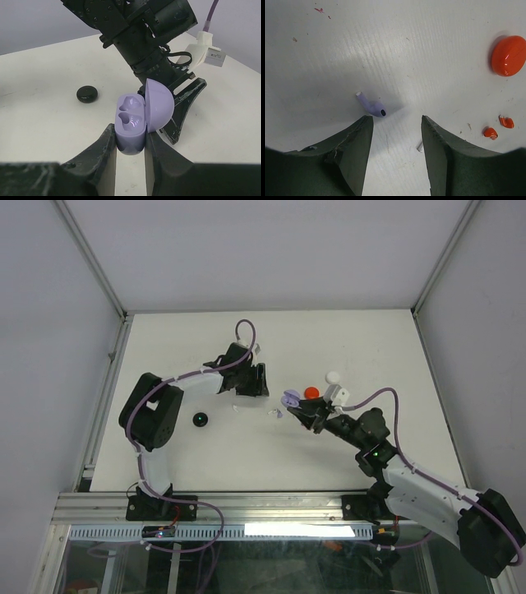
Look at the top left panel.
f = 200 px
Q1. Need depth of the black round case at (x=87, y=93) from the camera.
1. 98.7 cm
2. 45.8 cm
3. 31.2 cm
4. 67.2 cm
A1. 2. 45.8 cm

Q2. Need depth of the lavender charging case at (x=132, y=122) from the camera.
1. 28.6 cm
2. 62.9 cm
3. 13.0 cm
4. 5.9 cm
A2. 3. 13.0 cm

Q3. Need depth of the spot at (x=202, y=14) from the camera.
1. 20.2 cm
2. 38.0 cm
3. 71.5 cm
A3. 3. 71.5 cm

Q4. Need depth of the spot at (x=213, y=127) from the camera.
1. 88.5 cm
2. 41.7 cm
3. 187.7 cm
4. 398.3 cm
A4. 2. 41.7 cm

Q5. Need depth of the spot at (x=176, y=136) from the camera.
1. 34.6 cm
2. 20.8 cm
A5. 1. 34.6 cm

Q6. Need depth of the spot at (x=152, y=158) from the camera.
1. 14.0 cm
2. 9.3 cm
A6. 2. 9.3 cm

